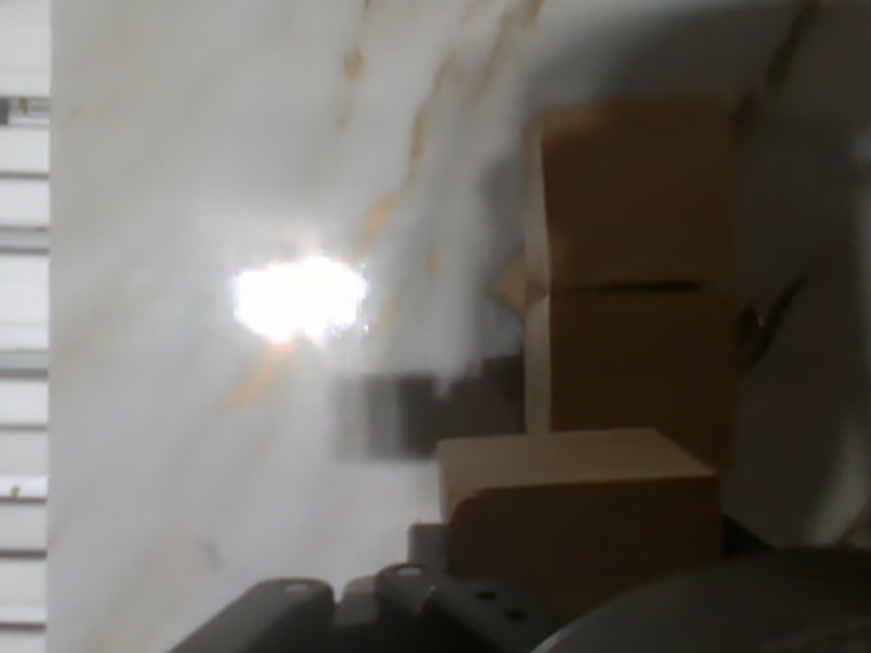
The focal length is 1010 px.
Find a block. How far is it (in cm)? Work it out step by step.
Position in the image: (629, 221)
Opposite edges: (621, 101), (633, 283)
Span in pixels = sqrt((633 - 621)^2 + (283 - 101)^2) = 182 px
True span ≈ 4.8 cm
Depth = focal length * true span / span in pixels = 1010 * 4.8 / 182 = 26.6 cm
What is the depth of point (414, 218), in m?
0.368
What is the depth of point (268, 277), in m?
0.368
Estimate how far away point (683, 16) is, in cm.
36.6
